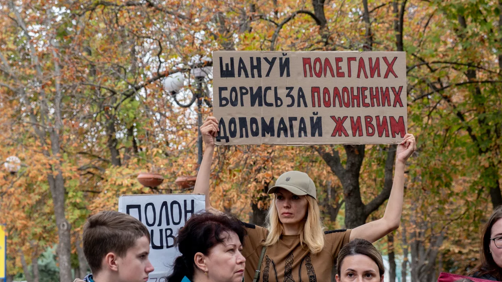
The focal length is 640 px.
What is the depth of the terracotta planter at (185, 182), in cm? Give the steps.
Edge pixels: (175, 182), (195, 182)
Actual span ≈ 33.5 cm
Apparent span = 195 − 175 = 20 px
Depth = focal length × actual span ÷ apparent span = 640 × 33.5 ÷ 20 = 1072.0 cm
